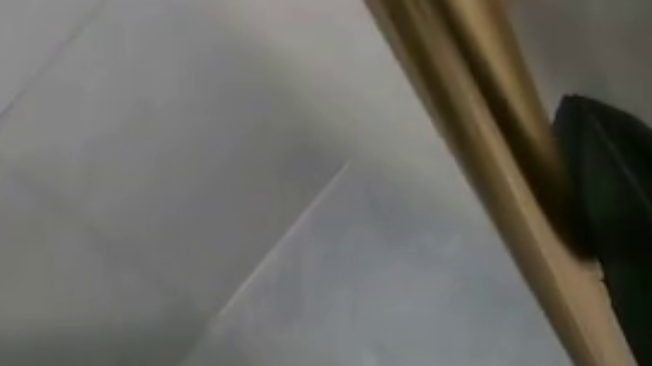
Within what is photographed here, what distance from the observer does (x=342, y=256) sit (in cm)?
84.0

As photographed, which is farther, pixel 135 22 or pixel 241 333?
pixel 241 333

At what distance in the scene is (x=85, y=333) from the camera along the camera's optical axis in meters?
0.747

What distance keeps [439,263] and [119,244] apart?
31.1 cm

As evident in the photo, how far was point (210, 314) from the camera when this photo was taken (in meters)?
0.845

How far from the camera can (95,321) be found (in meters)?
0.747

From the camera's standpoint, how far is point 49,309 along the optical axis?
705 millimetres

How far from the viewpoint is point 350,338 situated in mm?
797

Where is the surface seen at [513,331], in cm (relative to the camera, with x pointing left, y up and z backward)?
(-16.2, -13.1, -74.2)

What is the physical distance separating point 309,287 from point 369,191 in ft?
0.400

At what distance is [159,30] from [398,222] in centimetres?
33.7

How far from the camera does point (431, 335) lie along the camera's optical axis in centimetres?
76.9

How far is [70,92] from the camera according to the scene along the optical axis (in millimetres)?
603

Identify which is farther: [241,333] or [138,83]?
[241,333]

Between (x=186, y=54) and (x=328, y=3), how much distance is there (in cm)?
22.4

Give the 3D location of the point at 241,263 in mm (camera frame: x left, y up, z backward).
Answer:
(91, -85, -836)

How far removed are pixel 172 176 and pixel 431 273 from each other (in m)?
0.271

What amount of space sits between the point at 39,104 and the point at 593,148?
21.30 inches

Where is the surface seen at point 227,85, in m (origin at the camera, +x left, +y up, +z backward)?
(0.089, 0.087, -0.698)

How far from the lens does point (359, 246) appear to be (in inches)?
33.03
